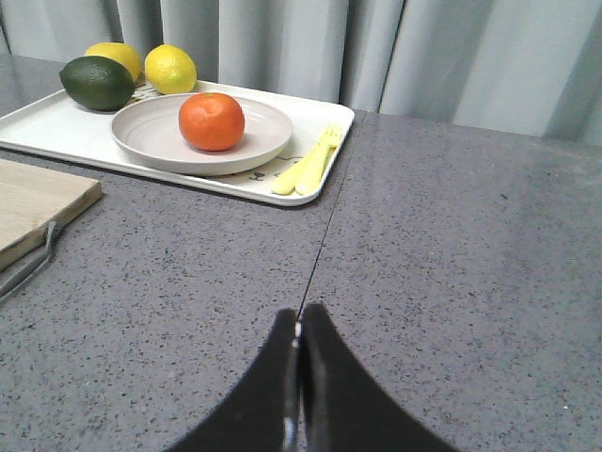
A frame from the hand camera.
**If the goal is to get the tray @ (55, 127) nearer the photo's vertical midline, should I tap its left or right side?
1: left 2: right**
1

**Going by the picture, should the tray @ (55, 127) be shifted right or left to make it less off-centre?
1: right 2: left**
1

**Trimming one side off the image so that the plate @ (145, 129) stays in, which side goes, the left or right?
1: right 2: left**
1

